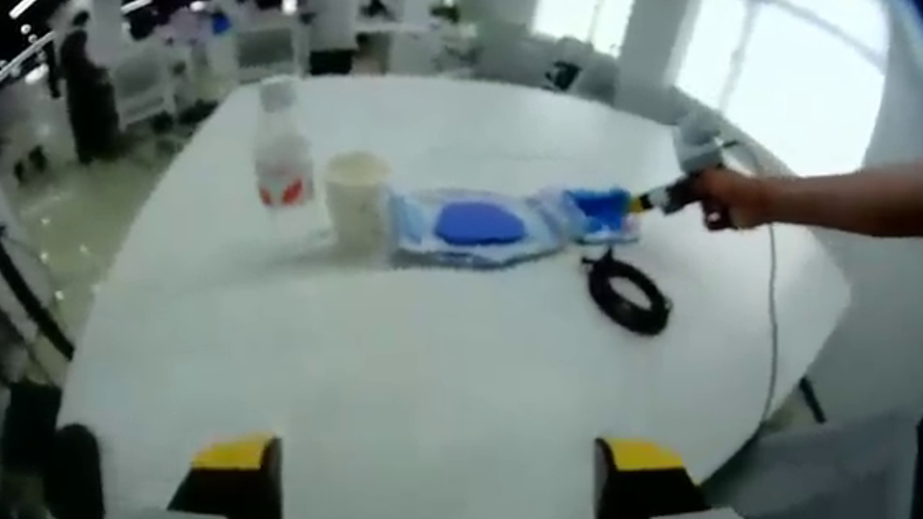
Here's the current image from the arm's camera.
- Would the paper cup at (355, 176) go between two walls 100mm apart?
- yes
